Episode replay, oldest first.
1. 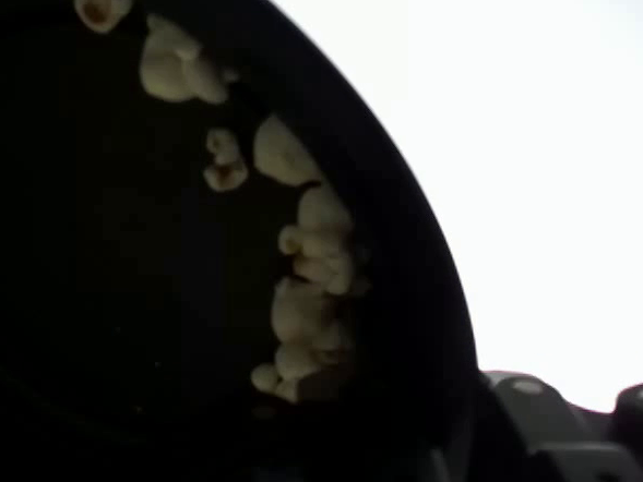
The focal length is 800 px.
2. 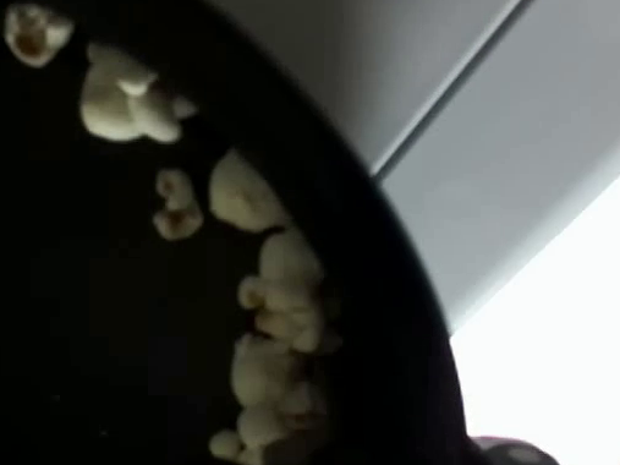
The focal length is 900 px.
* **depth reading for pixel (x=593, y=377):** 54.1 centimetres
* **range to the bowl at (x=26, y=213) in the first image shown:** 18.7 centimetres
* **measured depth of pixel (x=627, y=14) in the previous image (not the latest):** 46.5 centimetres
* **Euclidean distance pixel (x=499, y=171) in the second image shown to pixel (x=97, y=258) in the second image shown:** 8.1 centimetres
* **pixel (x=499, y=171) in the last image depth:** 17.8 centimetres
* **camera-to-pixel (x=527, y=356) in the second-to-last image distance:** 58.9 centimetres
